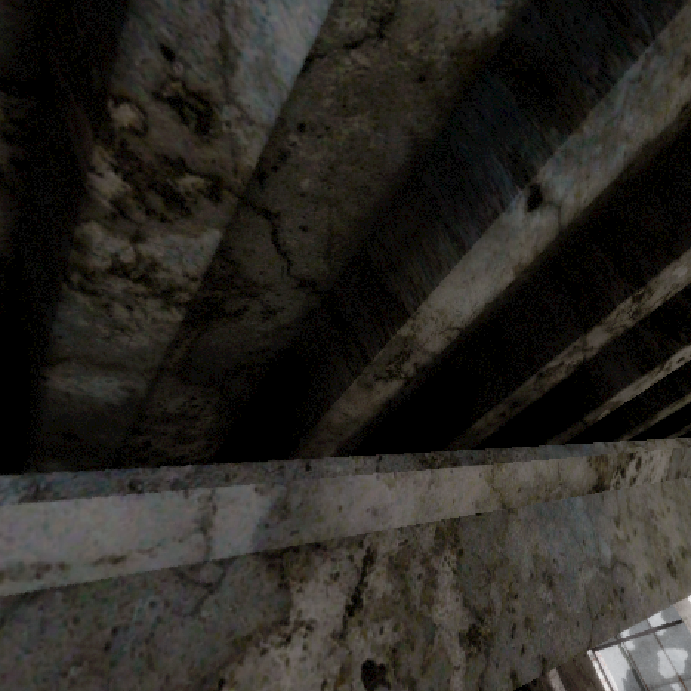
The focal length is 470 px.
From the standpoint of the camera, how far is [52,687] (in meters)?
0.59

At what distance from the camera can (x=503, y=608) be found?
984mm

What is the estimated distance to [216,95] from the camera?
1.48 ft

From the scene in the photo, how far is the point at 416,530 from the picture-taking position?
0.92 metres

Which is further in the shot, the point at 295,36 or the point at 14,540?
the point at 14,540

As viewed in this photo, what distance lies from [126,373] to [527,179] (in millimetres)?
670

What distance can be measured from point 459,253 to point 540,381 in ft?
2.17

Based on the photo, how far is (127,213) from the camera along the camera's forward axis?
1.75 feet

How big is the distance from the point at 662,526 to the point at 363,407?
1.05 metres

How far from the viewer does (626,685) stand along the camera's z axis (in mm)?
16379

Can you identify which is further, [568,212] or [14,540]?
[568,212]

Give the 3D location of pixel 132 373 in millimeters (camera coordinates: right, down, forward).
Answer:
(-327, 39, 763)

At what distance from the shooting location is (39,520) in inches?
23.0

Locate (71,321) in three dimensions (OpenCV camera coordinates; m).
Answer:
(-0.35, -0.03, 0.64)

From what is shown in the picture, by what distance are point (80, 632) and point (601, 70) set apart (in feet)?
3.09

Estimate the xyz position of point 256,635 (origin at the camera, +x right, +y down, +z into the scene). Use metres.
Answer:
(-0.12, 0.41, 0.72)

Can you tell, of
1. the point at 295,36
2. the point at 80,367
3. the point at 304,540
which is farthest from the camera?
the point at 304,540

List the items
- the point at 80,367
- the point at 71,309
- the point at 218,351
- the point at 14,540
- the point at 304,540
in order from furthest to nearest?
the point at 218,351
the point at 304,540
the point at 80,367
the point at 71,309
the point at 14,540

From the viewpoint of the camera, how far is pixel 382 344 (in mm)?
905

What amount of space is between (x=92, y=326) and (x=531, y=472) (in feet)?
3.08

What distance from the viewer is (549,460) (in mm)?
1125

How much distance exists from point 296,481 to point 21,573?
1.12 feet

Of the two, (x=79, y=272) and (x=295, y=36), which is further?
(x=79, y=272)
